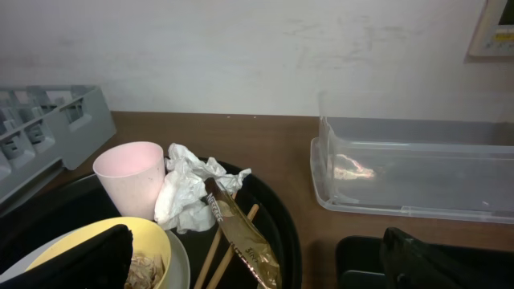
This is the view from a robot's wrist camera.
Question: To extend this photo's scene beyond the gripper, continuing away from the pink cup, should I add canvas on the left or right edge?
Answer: right

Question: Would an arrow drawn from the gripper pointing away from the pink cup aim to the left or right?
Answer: right

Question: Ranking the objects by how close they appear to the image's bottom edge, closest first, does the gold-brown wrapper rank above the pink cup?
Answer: yes

